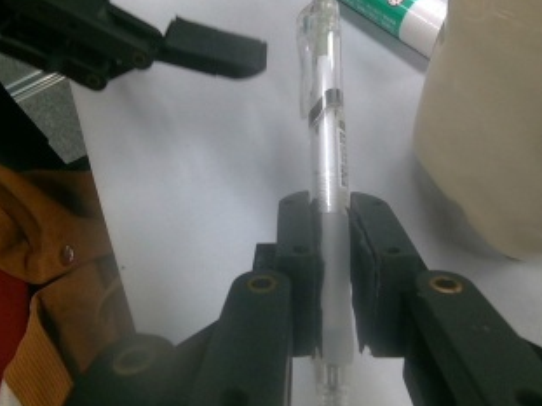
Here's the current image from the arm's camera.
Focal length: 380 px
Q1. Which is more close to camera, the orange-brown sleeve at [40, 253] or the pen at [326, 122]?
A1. the pen

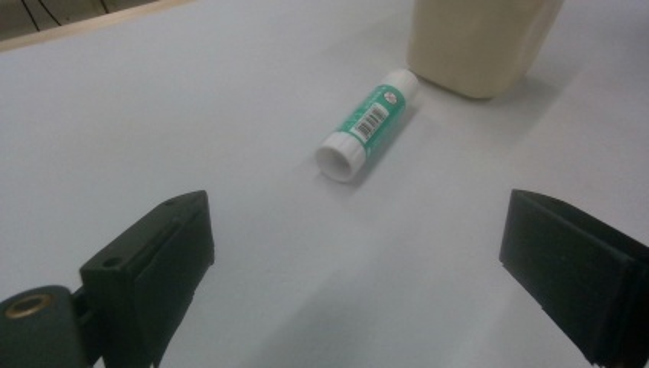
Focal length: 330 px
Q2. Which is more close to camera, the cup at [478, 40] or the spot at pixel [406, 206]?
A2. the spot at pixel [406, 206]

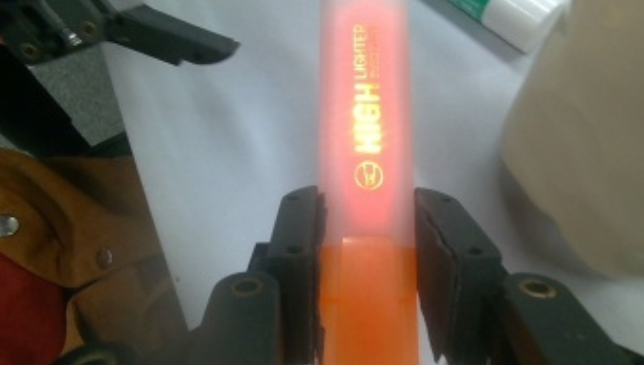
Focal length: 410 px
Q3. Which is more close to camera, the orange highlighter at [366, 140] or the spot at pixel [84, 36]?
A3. the orange highlighter at [366, 140]

